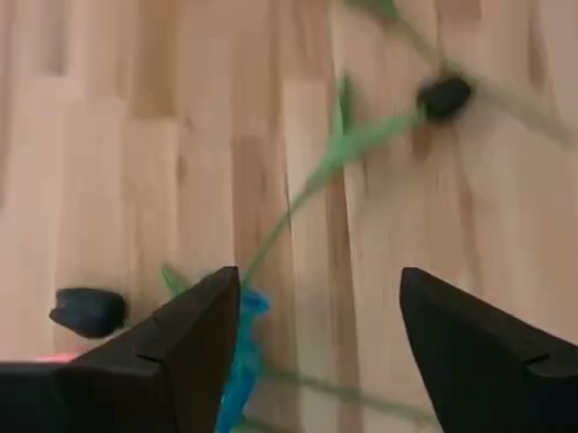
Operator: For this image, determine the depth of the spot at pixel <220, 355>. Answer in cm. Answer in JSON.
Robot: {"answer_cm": 8.5}
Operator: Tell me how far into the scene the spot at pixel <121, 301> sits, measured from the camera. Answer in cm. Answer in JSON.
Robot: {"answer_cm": 26.9}
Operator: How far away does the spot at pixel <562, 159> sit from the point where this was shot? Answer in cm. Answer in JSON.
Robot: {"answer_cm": 29.8}
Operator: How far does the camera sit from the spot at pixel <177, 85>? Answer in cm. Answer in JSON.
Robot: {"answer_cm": 30.9}
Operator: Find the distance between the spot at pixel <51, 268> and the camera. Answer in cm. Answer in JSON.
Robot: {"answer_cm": 28.3}
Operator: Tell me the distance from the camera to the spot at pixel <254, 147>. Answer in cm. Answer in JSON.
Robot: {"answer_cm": 30.0}
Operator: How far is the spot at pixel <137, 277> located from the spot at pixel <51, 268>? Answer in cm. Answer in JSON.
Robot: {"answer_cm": 6.5}
